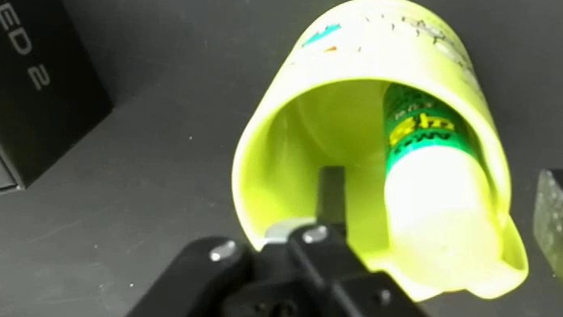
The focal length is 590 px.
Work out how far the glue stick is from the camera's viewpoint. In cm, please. 17.1 centimeters
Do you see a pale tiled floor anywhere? No
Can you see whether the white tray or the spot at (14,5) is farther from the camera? Not in the image
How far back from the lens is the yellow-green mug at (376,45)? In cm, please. 18.3 centimeters
